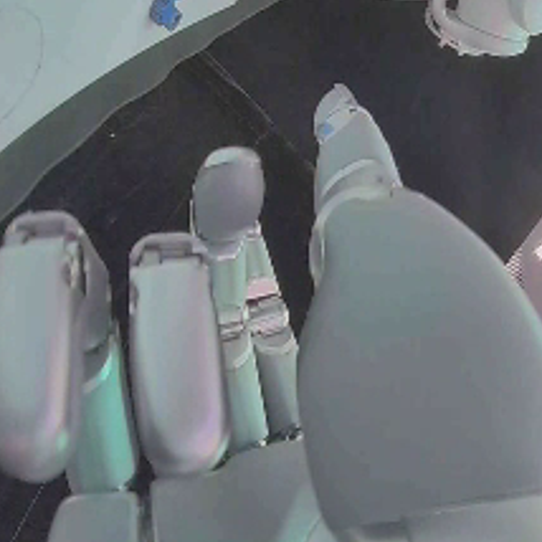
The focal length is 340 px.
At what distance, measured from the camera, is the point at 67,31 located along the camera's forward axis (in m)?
0.203

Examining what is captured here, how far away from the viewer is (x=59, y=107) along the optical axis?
0.248 meters

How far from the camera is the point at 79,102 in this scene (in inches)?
10.51

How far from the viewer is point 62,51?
0.695 ft

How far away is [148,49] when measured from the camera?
0.309 meters

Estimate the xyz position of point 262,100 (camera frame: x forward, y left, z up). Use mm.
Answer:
(1066, 38, 445)

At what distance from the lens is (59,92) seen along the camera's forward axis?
23.6 cm

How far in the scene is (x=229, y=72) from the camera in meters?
1.079

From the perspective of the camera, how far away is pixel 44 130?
0.245 m

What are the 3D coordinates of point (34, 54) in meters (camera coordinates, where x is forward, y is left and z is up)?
(0.189, 0.167, 0.112)

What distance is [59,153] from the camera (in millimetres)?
277
